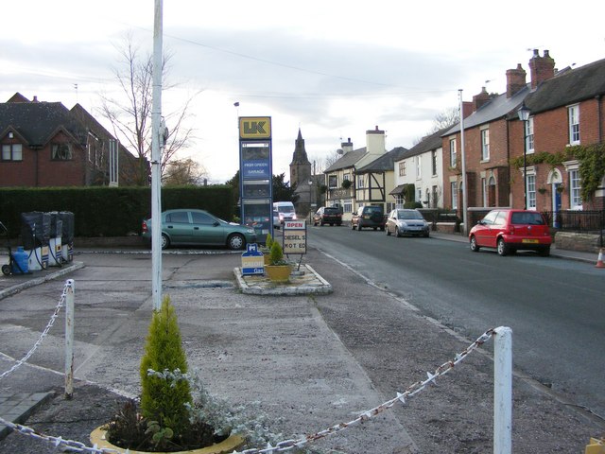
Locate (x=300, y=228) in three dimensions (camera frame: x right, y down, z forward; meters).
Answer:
(-0.06, 0.04, 15.49)

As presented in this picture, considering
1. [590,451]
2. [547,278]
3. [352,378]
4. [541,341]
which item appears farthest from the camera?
[547,278]

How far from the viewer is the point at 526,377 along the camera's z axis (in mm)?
6891

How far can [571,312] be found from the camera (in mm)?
10891

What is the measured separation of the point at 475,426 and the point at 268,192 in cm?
1851

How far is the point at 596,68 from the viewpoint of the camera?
30.1 meters

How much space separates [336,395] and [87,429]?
2.25 m

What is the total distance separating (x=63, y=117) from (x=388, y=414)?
45.8 m

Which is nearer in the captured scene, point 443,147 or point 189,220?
point 189,220

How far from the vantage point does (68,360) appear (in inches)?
225

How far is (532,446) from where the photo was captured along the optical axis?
479 centimetres

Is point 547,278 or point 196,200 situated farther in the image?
point 196,200

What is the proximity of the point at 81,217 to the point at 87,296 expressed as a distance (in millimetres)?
14276

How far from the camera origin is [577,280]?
1528cm

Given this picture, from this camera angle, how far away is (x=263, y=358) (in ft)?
24.5

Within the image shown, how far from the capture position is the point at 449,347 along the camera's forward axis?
8242 millimetres

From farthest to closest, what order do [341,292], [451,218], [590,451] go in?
[451,218] → [341,292] → [590,451]

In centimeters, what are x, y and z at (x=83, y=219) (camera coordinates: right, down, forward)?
(-919, -30, 2630)

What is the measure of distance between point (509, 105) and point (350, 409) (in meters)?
35.4

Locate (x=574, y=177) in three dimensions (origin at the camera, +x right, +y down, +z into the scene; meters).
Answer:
(12.82, -2.34, 29.55)

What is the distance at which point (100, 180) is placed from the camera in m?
45.8

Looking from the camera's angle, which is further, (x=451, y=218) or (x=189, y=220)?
(x=451, y=218)

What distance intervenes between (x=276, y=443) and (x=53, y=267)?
14.9 m
